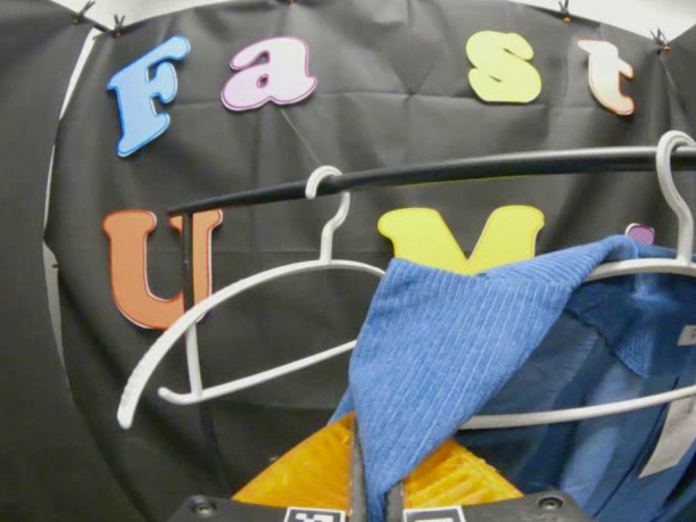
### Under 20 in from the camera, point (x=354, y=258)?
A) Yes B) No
B

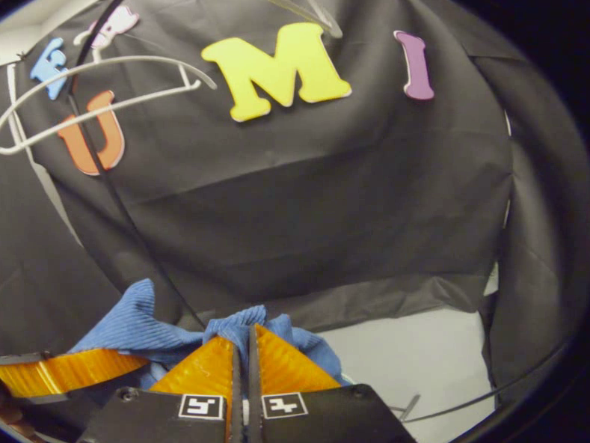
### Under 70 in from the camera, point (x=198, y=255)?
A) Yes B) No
A

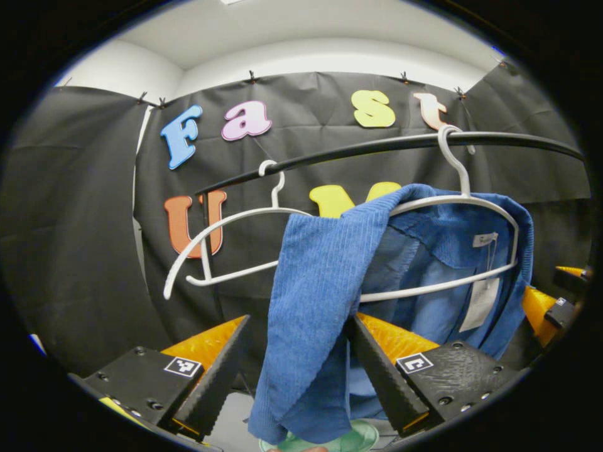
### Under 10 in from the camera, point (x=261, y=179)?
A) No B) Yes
A

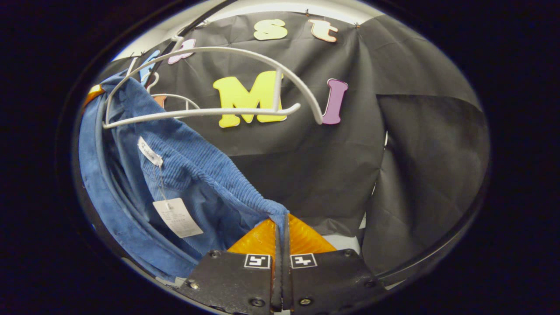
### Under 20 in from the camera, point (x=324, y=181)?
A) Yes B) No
B

